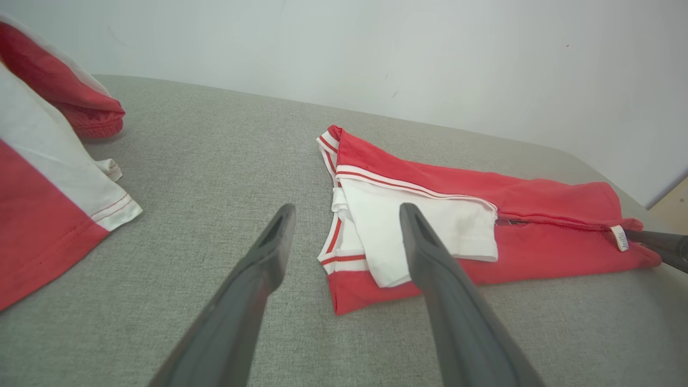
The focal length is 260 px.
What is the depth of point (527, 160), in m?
0.46
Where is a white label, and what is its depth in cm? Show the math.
Position in the image: (622, 242)
Edge pixels: (615, 225), (626, 250)
Span in the image = √((626 − 615)² + (250 − 225)²) = 27 px
True span ≈ 3.4 cm
Depth = focal length × true span ÷ span in the image = 260 × 3.4 ÷ 27 = 32.7 cm
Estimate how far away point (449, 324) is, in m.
0.06
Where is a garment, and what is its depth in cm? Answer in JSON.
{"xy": [557, 215], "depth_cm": 29.1}
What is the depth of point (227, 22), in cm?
48.9
